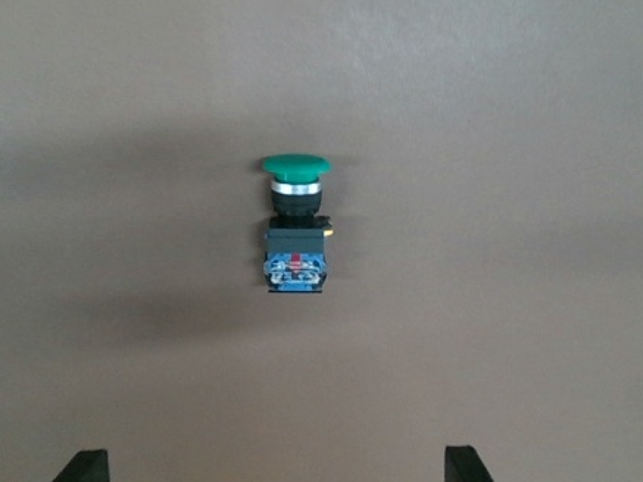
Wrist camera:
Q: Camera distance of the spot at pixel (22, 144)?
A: about 33.2 centimetres
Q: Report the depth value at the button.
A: about 32.5 centimetres
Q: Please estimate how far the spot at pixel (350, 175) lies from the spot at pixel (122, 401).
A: about 21.3 centimetres
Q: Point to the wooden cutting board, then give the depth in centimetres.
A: I'd need a view that shows the wooden cutting board, and this one doesn't.
